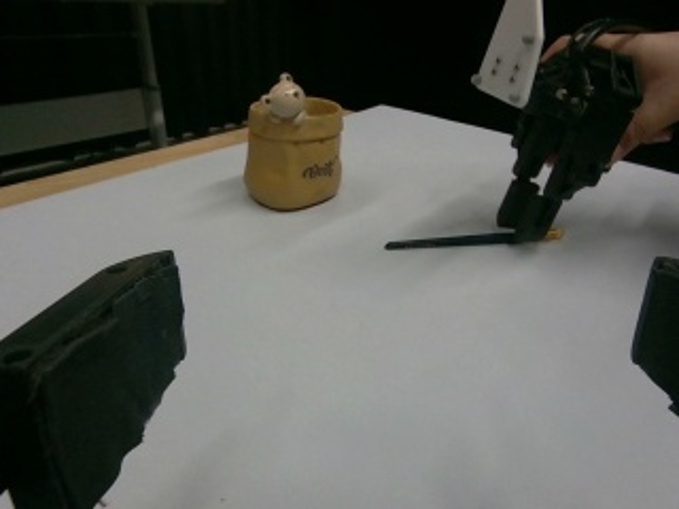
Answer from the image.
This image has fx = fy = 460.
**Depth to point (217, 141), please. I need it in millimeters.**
607mm or so.

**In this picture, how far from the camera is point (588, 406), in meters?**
Somewhere near 0.221m.

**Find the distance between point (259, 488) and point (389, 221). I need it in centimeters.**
About 24.8cm, straight-line.

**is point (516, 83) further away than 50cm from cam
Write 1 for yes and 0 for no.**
0

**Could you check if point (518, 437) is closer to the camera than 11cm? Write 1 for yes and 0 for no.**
0

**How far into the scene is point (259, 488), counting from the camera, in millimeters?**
181mm from the camera.

